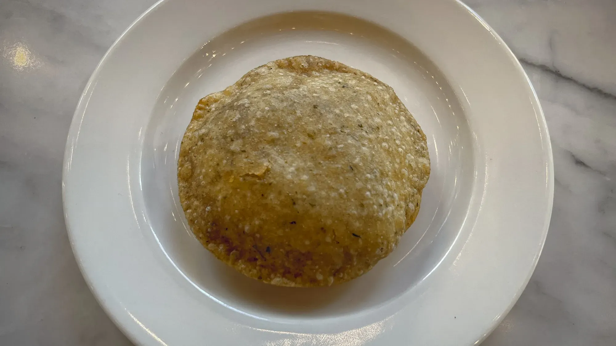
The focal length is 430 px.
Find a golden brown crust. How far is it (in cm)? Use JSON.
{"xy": [301, 172], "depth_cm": 19.0}
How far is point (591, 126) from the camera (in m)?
0.265
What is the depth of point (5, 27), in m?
0.278
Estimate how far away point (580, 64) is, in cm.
27.7
